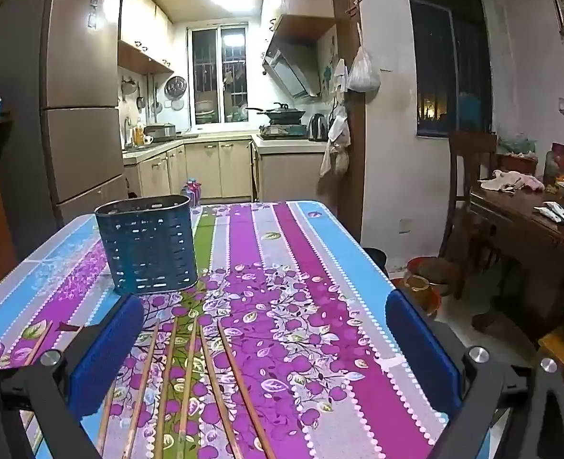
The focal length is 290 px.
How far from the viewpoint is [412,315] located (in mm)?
92

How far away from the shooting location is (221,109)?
3525mm

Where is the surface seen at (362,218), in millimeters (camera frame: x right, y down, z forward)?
(483, -64, 1712)

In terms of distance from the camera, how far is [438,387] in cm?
6.9

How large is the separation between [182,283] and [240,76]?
3.633 m

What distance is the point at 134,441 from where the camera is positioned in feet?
0.648

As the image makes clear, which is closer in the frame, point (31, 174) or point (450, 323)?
point (31, 174)

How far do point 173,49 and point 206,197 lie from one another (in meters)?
1.950

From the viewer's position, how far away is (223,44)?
3.182 m

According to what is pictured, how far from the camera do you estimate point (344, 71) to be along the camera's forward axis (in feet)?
4.858

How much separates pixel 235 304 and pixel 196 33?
150.91 inches

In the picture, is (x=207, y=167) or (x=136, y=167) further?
(x=207, y=167)

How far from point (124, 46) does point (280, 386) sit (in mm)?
2398

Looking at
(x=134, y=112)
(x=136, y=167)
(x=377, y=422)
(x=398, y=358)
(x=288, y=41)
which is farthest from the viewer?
(x=134, y=112)

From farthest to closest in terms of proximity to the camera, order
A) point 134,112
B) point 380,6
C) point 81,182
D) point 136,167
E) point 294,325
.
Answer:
point 134,112, point 136,167, point 380,6, point 81,182, point 294,325

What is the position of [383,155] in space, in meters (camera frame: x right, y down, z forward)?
(0.594, -0.423, 1.593)

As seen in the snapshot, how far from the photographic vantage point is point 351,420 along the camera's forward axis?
237 mm

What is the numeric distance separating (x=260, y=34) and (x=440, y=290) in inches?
135.28

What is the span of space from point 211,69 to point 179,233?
3.614 m

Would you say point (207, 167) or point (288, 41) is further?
point (207, 167)

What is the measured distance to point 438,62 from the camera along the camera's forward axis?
1494 millimetres

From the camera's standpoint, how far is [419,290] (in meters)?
1.317

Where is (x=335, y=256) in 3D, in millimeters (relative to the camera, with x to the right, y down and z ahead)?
(104, 51, 560)
